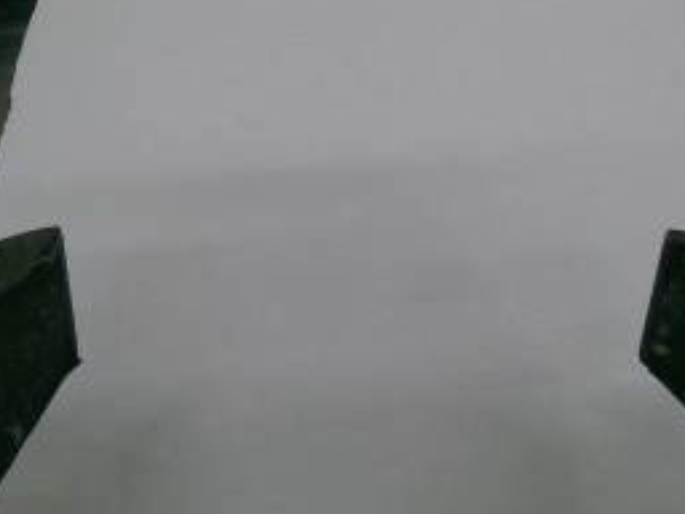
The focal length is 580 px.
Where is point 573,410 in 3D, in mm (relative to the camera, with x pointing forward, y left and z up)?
(131, -50, -33)

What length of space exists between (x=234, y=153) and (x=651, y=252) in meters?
0.12

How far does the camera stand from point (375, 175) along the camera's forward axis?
166 millimetres

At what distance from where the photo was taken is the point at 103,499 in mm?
120

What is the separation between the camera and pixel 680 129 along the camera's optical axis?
6.85 inches

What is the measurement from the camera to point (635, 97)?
18.1 centimetres

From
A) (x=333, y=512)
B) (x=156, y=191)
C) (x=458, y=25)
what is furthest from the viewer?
(x=458, y=25)

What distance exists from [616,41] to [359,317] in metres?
0.13

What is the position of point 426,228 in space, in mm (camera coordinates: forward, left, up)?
(156, -22, 7)

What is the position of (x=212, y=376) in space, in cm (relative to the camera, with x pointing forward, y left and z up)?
(13.4, 3.0, -2.8)

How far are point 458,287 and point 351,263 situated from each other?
27mm

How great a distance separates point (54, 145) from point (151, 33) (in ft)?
0.19

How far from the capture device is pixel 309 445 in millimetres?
126

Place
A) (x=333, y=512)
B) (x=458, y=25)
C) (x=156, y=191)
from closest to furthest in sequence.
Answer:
(x=333, y=512)
(x=156, y=191)
(x=458, y=25)

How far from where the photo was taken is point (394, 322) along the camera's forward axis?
0.464 feet

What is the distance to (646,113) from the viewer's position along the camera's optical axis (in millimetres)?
177

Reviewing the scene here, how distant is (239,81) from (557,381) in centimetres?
12.9

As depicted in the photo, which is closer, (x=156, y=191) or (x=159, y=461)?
(x=159, y=461)

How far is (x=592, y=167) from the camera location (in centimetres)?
16.7

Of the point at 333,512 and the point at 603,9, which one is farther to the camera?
the point at 603,9

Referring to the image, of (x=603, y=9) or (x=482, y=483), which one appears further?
(x=603, y=9)

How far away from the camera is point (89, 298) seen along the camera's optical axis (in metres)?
0.14

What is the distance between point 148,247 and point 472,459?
9.5 cm
